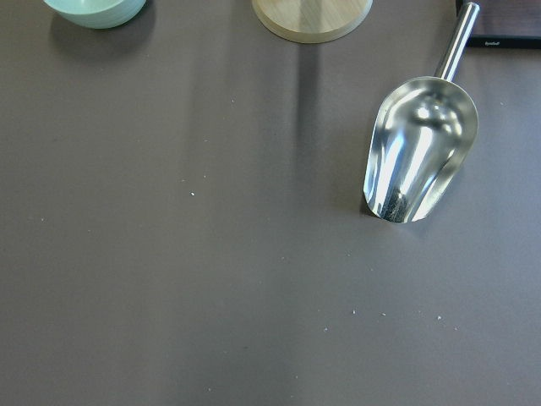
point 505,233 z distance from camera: 15.4 inches
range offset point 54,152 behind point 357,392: 3.4 inches
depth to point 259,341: 14.8 inches
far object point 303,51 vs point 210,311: point 303,51
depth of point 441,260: 15.2 inches
